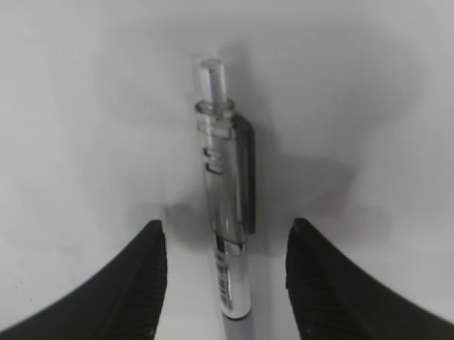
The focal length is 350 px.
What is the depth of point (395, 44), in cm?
8.9
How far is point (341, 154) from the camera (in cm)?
10.5
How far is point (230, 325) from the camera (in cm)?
13.5
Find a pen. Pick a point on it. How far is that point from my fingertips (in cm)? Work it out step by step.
Where the fingertips would meet: at (225, 229), depth ~ 12.1 cm
Pen: at (228, 234), depth ~ 11.1 cm
Ahead = object depth - fingertip depth = 11.1 - 12.1 = -1.0 cm
Right of the fingertips ~ 0.1 cm
Down from the fingertips ~ -0.1 cm
Straight-line distance = sqrt(ahead**2 + right**2 + down**2) = sqrt((-1.0)**2 + 0.1**2 + (-0.1)**2) = 1.0 cm
